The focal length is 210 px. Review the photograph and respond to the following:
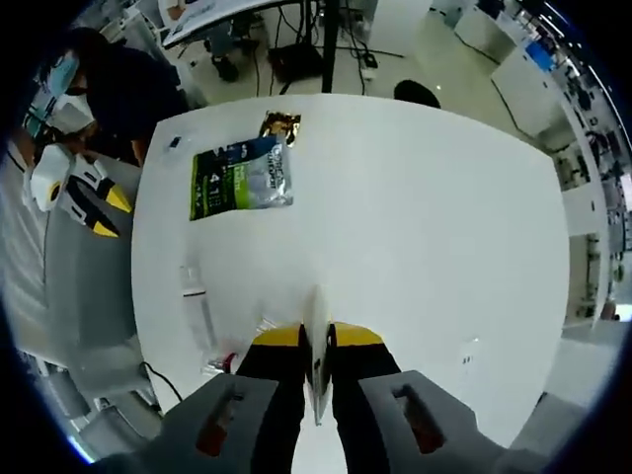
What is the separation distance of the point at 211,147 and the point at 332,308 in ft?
1.00

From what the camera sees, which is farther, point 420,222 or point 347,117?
point 347,117

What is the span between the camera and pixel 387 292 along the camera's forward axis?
0.859ft

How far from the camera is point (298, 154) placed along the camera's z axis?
0.29 metres

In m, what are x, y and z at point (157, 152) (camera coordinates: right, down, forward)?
(-0.302, -0.152, 0.286)

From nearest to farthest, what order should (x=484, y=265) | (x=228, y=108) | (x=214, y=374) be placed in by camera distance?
(x=214, y=374) → (x=484, y=265) → (x=228, y=108)

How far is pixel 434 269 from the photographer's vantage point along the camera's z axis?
0.27 metres

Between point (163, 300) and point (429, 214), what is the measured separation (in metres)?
0.43

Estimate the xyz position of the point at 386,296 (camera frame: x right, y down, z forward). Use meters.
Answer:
(0.092, 0.085, 0.261)

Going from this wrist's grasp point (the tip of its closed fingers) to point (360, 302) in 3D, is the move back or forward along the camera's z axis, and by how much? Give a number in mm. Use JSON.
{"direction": "forward", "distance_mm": 132}

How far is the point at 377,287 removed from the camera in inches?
10.34

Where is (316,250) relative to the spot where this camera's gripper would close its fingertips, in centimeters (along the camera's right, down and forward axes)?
(-1.3, -3.3, 14.0)

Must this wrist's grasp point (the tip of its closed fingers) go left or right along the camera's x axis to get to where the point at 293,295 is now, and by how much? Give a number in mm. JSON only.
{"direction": "left", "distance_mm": 42}

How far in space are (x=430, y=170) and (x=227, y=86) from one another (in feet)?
5.04

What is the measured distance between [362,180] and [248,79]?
1.46 metres

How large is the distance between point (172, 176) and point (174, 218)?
0.08m

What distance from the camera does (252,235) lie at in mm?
269

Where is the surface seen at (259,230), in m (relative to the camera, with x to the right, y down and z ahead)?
(-0.077, -0.003, 0.270)

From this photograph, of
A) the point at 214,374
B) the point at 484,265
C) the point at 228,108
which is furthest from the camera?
the point at 228,108

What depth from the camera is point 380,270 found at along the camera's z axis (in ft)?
0.87

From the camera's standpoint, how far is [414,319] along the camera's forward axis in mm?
257

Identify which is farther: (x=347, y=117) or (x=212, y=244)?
(x=347, y=117)

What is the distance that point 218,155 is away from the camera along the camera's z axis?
0.28 m

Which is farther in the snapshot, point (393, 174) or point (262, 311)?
point (393, 174)

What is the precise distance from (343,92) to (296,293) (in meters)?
1.35

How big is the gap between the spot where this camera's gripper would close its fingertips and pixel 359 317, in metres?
0.15

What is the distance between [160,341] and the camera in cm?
24.0
